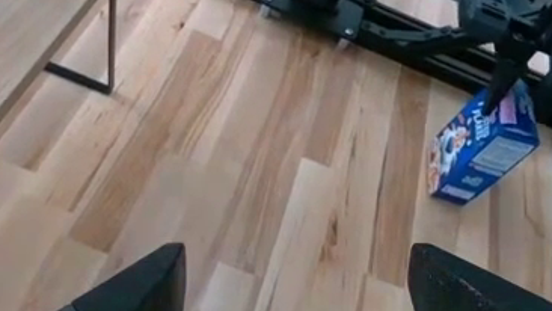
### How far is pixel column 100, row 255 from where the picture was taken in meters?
0.400 metres, roughly.

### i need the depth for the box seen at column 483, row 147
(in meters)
I'd estimate 0.465 metres.

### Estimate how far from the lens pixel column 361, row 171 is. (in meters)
About 0.531 metres from the camera.

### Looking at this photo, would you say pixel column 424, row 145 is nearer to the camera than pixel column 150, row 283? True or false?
false

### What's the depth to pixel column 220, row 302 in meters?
I'd say 0.408 metres.

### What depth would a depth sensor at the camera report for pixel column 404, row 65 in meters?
About 0.649 metres.

